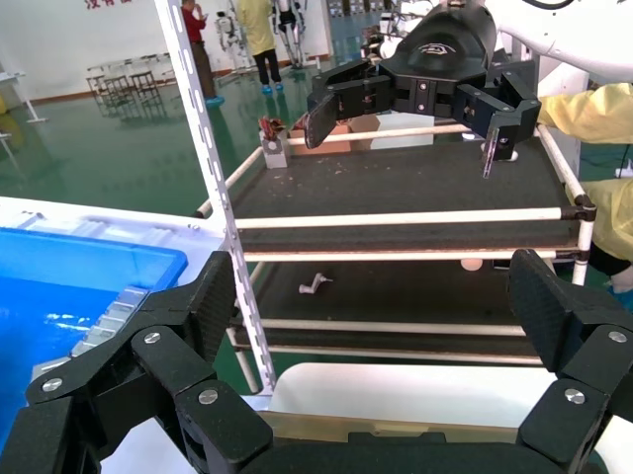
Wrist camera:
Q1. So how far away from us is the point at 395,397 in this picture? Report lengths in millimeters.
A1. 733 mm

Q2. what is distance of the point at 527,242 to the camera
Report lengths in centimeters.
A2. 103.8 cm

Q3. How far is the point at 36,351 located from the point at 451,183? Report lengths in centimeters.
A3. 115.9 cm

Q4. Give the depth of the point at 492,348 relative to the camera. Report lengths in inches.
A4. 49.8 in

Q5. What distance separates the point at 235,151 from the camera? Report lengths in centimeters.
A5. 416.2 cm

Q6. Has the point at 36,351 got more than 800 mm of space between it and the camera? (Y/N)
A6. N

